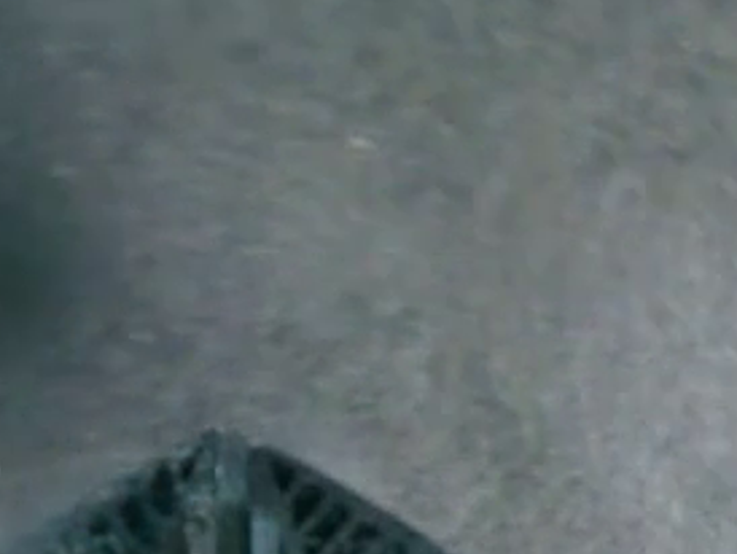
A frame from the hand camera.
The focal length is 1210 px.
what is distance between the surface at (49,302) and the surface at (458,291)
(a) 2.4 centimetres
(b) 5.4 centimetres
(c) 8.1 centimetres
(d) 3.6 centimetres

b

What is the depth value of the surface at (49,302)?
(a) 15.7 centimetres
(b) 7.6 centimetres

a

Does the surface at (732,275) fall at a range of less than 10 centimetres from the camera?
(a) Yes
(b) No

b

